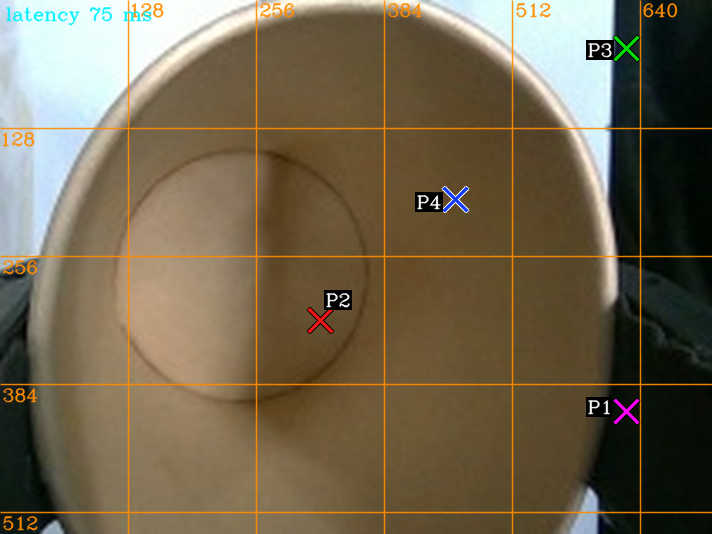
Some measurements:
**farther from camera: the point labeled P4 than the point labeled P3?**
No.

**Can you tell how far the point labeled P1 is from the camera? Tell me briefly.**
Around 3.1 in.

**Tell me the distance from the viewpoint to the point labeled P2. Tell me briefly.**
Close to 5.8 in.

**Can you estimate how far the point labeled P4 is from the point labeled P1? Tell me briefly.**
Looks like 1.3 in.

